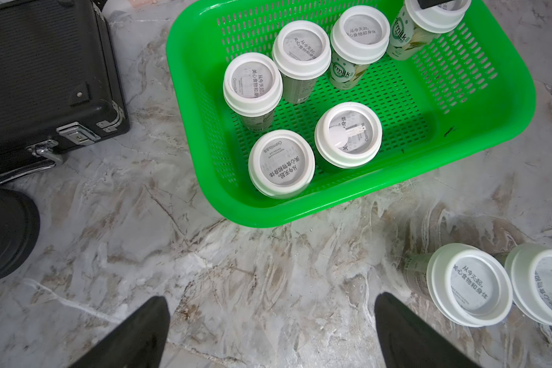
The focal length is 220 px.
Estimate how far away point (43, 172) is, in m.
0.306
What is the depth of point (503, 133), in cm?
22.0
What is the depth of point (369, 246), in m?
0.285
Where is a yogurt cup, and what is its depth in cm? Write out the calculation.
Position in the image: (253, 81)
Opposite edges: (241, 118), (263, 55)
Size in the image = √((263 - 241)² + (118 - 55)²) = 67 px
Real size ≈ 7.3 cm
Depth = focal length × real size / size in the image = 220 × 7.3 / 67 = 24.0 cm
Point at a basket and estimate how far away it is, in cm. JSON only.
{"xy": [452, 100], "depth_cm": 29.5}
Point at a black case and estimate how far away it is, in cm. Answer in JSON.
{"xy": [45, 104], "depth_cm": 26.3}
